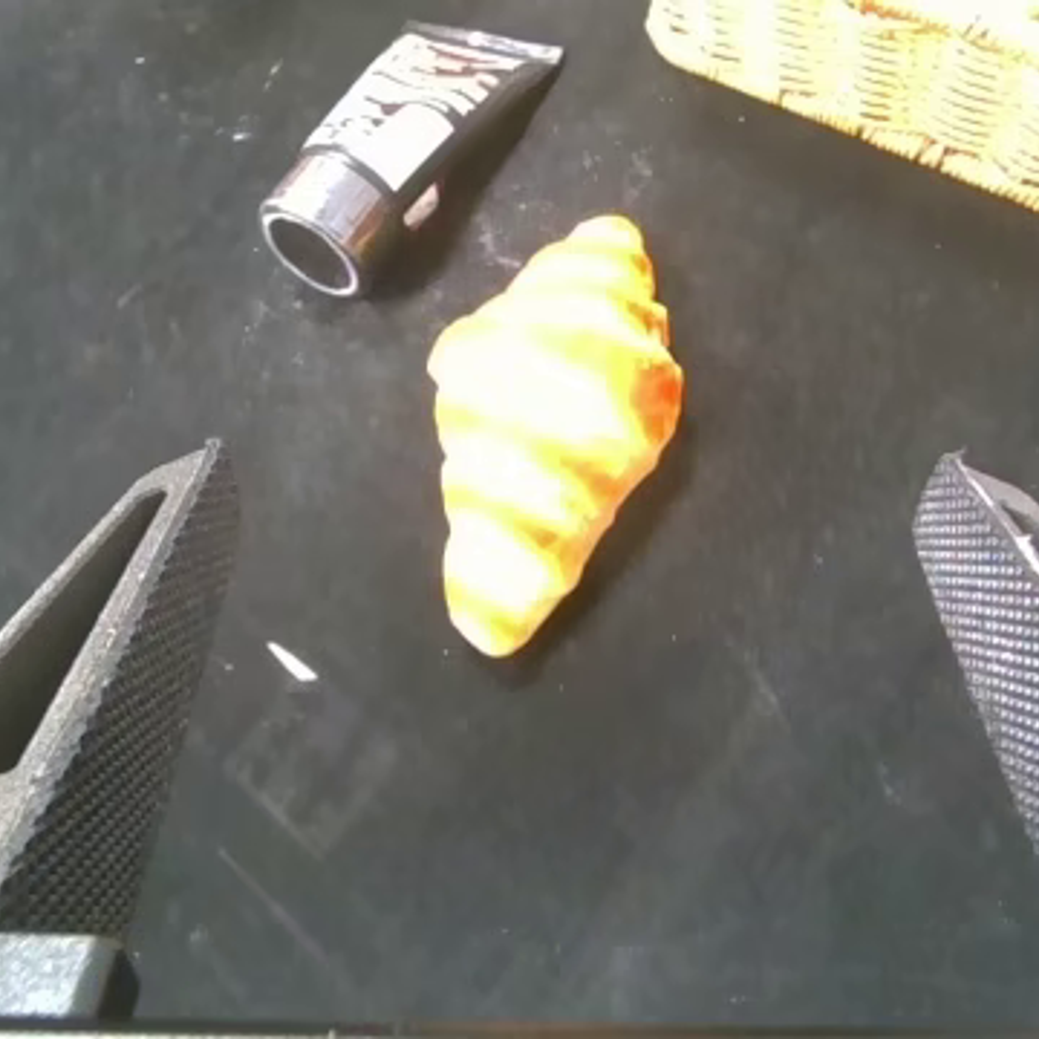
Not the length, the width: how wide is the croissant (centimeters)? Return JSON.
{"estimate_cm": 7.8}
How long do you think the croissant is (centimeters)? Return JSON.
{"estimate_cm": 11.7}
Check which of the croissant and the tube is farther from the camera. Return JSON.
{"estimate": "tube"}
